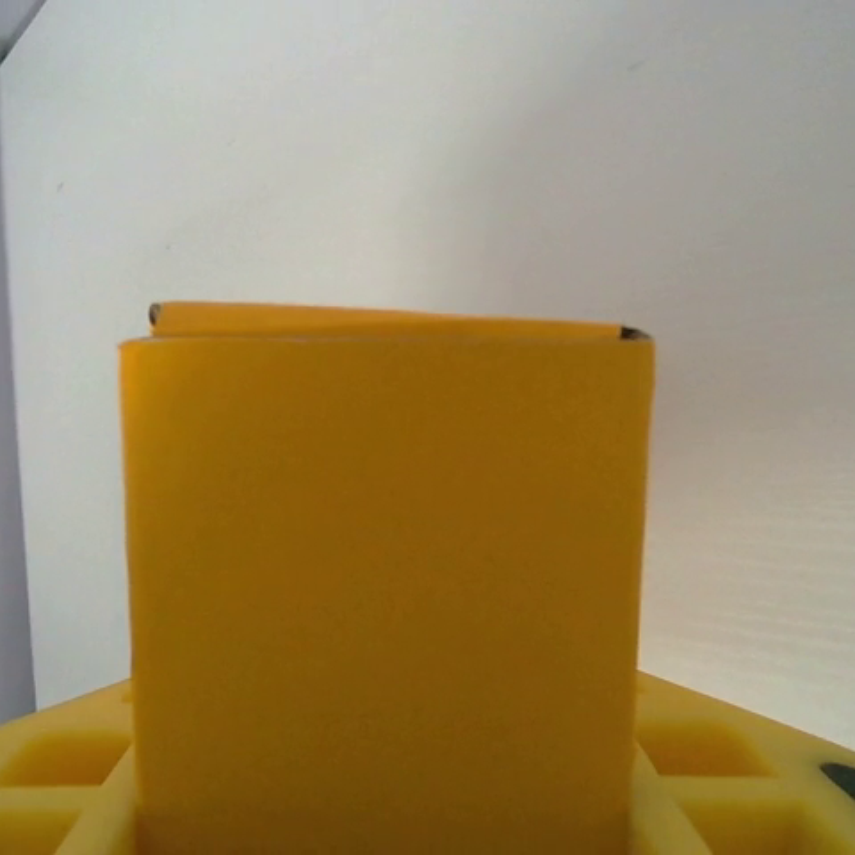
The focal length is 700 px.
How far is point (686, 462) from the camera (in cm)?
19.9
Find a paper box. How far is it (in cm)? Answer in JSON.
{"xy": [387, 570], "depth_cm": 5.6}
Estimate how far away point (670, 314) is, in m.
0.201
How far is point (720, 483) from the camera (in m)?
0.193
